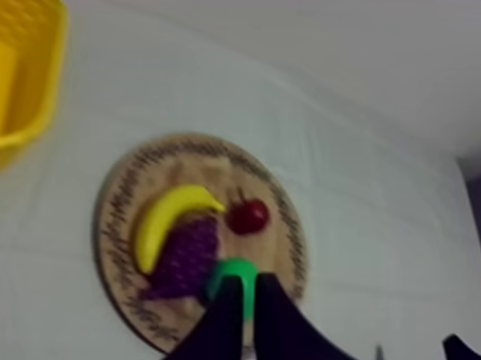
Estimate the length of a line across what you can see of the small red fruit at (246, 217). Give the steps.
Physical size ~ 5.4 cm
Edge pixels: (239, 234), (256, 199)
Size in the image = sqrt((256 - 239)**2 + (234 - 199)**2) = 39 px
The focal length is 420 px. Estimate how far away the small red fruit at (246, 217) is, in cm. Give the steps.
Depth = focal length * physical size / size in the image = 420 * 5.4 / 39 = 58.2 cm
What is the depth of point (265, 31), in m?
0.712
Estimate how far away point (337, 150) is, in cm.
83.3
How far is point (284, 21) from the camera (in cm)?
68.9
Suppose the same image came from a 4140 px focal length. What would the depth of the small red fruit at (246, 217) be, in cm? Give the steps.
Depth = focal length * physical size / size in the image = 4140 * 5.4 / 39 = 573.2 cm
